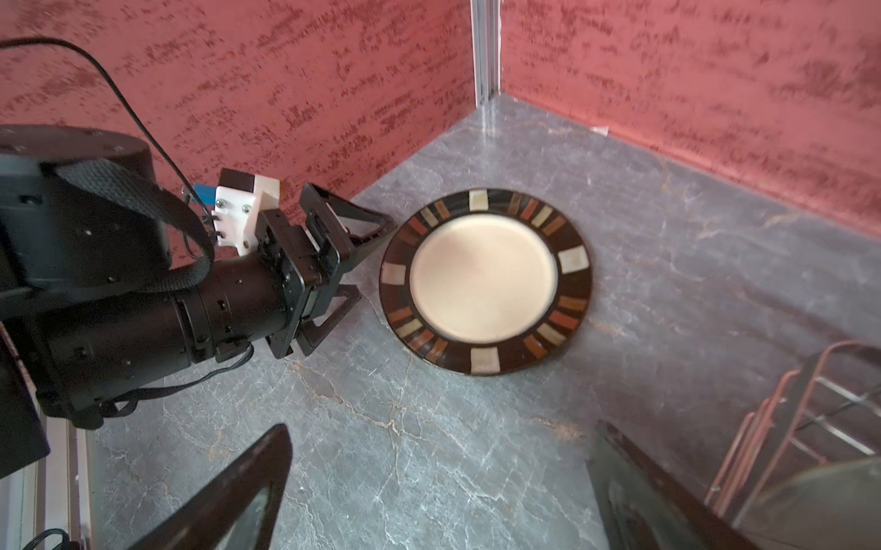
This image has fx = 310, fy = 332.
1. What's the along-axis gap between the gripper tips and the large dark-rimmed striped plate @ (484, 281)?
~23.1 cm
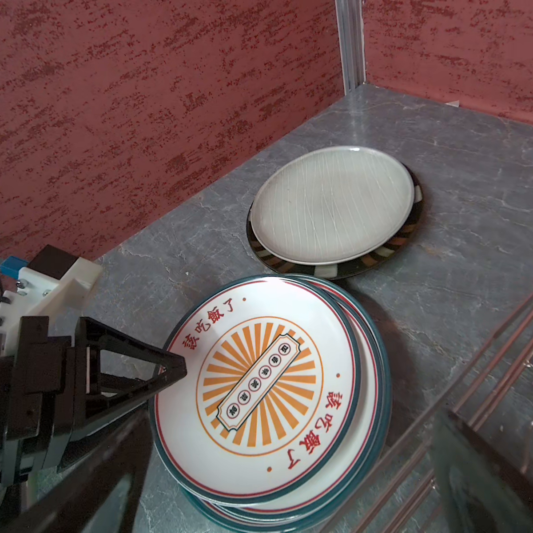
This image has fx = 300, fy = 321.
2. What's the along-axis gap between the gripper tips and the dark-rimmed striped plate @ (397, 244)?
~22.8 cm
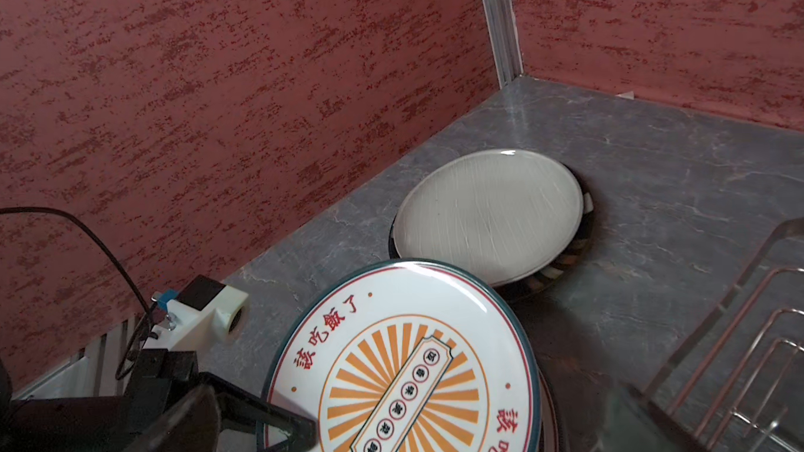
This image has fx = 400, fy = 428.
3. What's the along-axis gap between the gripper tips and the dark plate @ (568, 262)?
~22.7 cm
